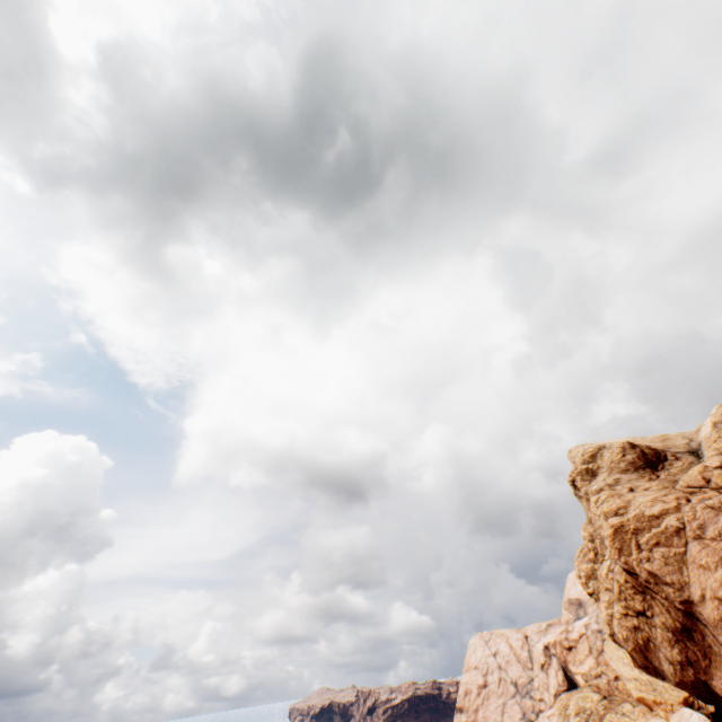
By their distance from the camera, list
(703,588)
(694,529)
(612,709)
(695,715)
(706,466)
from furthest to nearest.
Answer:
(612,709)
(695,715)
(706,466)
(694,529)
(703,588)

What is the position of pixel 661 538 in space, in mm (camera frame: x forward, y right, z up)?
(26297, 21900, -12943)

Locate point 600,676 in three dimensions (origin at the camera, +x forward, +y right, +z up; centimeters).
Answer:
(7562, 5022, -6605)

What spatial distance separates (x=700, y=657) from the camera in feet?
78.0

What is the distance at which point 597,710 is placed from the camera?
68438mm

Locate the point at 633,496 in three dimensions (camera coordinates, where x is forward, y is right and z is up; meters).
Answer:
(32.66, 24.65, -12.30)

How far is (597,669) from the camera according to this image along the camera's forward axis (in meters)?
76.7

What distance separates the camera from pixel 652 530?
2691 centimetres

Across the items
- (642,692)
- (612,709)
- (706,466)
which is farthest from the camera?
(612,709)

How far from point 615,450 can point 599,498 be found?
742 centimetres

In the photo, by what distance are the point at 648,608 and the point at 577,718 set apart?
69095 mm

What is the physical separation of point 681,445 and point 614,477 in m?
8.23

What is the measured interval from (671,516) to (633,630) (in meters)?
9.18

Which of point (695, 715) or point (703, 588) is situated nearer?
point (703, 588)

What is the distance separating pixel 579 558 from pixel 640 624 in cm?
821

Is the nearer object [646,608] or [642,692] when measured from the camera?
[646,608]

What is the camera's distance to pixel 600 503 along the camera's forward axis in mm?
34719

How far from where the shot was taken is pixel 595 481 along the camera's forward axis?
39594mm

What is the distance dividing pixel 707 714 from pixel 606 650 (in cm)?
1813

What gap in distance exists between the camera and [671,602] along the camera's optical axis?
2494 centimetres

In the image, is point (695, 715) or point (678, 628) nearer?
point (678, 628)

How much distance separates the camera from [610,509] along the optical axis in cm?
3322

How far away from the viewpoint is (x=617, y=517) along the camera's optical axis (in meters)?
29.5
